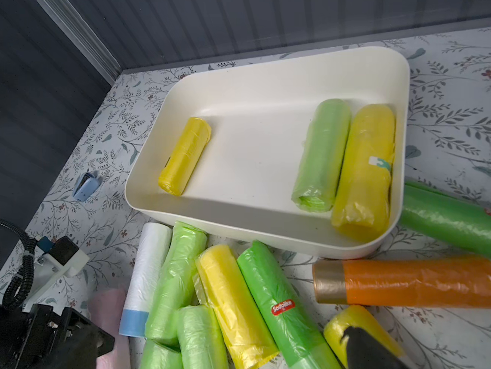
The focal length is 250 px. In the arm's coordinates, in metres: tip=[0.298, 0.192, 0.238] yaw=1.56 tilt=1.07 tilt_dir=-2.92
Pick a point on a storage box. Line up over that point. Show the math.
Storage box: pixel (263, 237)
Where the gripper would land: (299, 359)
Error right in the image ≈ -0.020 m
Error up in the image ≈ 0.109 m
Image right, in the arm's axes = (cos(yaw), sin(yaw)) = (cos(1.56), sin(1.56)) = (0.011, 1.000)
Image up, in the arm's axes = (-sin(yaw), cos(yaw)) = (-1.000, 0.011)
Move = error right × image right + error up × image up = -0.020 × (0.011, 1.000) + 0.109 × (-1.000, 0.011) = (-0.109, -0.019) m
Goal = tip + move = (0.298, 0.192) + (-0.109, -0.019) = (0.189, 0.173) m
Distance to move = √((-0.109)² + (-0.019)²) = 0.111 m
Lined up already (within 0.02 m)? 0.111 ≥ 0.02, so no
